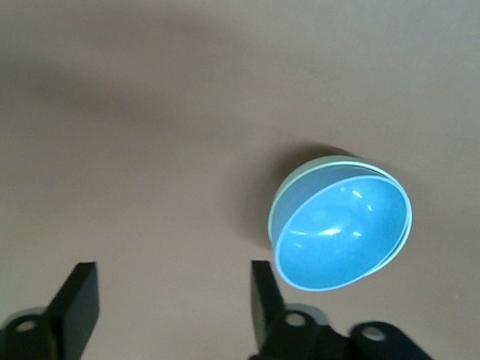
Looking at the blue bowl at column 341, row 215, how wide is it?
The real width of the blue bowl at column 341, row 215 is roughly 12.6 cm.
